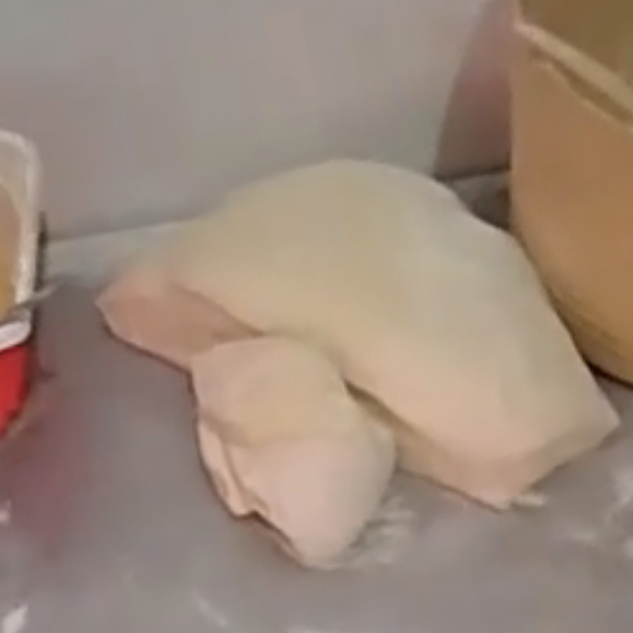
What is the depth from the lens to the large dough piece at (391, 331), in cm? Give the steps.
Edges: (174, 229), (615, 426)
True size parallel to the image plane: about 20.9 cm
Apparent size = sqrt((615 - 174)^2 + (426 - 229)^2) = 483 px
Focal length: about 1510 px
Distance from the camera = focal length * true size / apparent size = 1510 * 20.9 / 483 = 65.3 cm
